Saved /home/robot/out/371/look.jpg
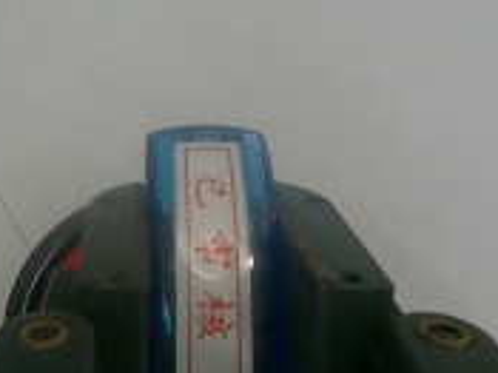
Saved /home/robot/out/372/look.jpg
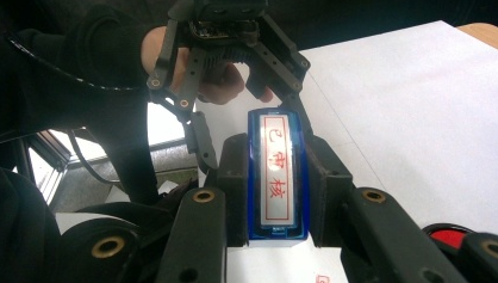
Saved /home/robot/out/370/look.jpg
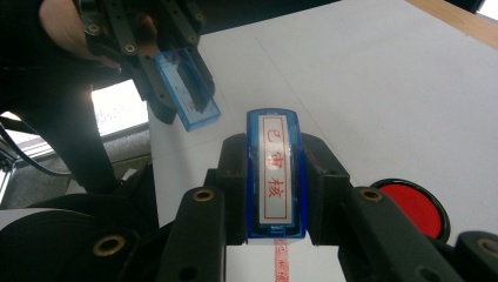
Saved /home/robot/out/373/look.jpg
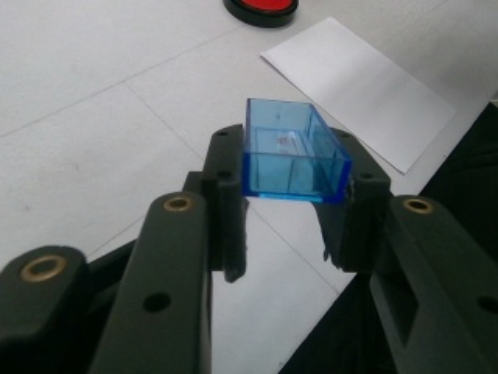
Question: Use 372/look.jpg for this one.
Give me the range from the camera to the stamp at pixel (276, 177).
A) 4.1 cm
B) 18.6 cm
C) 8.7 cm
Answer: C)

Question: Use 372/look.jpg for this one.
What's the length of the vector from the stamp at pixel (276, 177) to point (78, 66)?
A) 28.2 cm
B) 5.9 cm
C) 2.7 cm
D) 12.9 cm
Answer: A)

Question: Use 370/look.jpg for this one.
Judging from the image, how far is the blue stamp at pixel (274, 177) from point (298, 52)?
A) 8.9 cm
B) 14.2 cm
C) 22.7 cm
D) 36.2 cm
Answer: D)

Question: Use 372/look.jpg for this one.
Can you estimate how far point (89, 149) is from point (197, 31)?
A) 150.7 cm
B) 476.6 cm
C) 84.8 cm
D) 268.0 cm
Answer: A)

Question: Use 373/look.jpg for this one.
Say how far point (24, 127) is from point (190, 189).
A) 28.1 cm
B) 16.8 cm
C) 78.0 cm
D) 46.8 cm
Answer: B)

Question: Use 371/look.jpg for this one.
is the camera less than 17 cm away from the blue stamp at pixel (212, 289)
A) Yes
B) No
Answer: A)

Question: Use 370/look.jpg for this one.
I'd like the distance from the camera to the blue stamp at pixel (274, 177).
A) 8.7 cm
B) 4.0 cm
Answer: A)

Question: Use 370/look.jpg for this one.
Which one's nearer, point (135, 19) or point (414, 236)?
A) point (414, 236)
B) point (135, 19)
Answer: A)

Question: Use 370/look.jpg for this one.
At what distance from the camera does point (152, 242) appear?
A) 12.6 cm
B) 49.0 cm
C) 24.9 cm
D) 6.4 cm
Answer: D)

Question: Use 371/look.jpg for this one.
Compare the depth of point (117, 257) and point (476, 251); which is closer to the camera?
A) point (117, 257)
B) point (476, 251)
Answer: A)

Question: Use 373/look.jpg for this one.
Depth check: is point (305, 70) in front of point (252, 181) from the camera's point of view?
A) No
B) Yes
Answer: A)

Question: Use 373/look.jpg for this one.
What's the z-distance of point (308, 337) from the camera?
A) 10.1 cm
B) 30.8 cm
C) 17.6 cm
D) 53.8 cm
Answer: C)

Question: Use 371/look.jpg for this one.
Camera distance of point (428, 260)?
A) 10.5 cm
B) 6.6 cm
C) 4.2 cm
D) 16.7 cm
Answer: D)

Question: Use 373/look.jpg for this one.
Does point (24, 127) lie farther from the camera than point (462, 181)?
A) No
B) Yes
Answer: A)

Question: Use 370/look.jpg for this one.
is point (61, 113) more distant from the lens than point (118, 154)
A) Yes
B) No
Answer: B)

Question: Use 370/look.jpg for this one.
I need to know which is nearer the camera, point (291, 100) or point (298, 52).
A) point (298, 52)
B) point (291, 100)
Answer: B)

